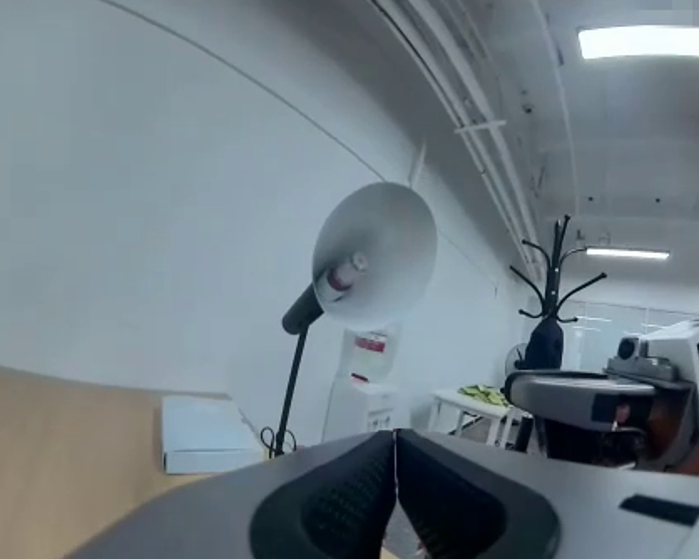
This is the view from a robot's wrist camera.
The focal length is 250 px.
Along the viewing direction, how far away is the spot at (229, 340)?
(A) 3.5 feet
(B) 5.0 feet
(A)

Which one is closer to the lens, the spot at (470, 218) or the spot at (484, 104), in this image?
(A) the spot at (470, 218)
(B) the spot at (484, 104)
(B)

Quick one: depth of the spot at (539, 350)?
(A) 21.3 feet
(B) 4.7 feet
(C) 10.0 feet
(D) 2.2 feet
(D)

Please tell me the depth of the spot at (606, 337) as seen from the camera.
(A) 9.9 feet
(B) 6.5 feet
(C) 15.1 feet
(A)

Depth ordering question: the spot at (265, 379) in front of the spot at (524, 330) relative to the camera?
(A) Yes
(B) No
(A)

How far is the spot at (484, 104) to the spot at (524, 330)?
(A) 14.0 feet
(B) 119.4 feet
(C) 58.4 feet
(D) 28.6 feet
(A)

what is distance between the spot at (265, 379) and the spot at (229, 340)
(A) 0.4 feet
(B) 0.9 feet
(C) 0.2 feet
(B)

